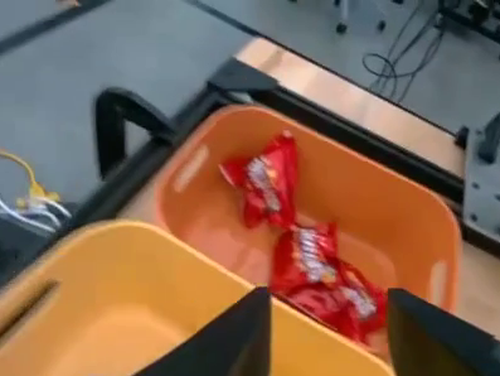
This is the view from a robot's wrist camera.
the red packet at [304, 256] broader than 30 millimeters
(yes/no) yes
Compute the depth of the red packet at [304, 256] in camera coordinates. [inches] 13 inches
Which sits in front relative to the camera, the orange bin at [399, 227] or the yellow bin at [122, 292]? the yellow bin
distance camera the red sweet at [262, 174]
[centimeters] 32 centimeters
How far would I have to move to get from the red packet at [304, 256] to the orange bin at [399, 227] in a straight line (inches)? 4 inches
